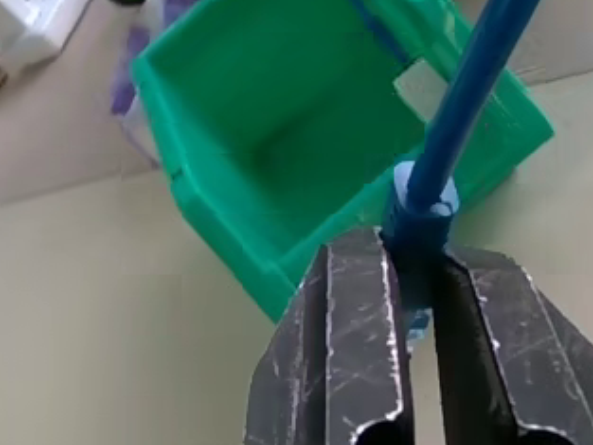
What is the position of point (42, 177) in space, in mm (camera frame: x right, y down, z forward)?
(-198, -35, 600)

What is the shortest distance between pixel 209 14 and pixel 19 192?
0.320 meters

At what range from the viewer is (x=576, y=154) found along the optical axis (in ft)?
0.866

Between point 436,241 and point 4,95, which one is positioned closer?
point 436,241

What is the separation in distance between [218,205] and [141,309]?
0.438 feet

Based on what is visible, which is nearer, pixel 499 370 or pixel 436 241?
pixel 499 370

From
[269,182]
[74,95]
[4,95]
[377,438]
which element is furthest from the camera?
[4,95]

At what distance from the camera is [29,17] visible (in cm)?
69.5

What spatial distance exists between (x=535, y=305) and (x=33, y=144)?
0.642 metres

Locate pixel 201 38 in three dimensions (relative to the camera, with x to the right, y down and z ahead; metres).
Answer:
(-0.045, -0.089, 0.366)

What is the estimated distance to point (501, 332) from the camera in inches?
2.82

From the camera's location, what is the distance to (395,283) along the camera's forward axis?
8.0cm

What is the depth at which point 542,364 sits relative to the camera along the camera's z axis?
0.068 meters

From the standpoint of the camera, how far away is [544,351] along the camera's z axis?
0.069 m

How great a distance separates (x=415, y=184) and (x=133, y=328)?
0.323 metres

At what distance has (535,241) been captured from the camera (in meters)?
0.254

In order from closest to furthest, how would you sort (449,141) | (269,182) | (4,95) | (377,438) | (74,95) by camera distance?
1. (377,438)
2. (449,141)
3. (269,182)
4. (74,95)
5. (4,95)

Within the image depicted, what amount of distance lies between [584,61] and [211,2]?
0.174 metres

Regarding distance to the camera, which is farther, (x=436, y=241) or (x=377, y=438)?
(x=436, y=241)

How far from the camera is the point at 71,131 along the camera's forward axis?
0.617m

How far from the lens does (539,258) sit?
249mm

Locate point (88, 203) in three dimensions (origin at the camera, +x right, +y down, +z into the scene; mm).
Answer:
(-141, -13, 518)
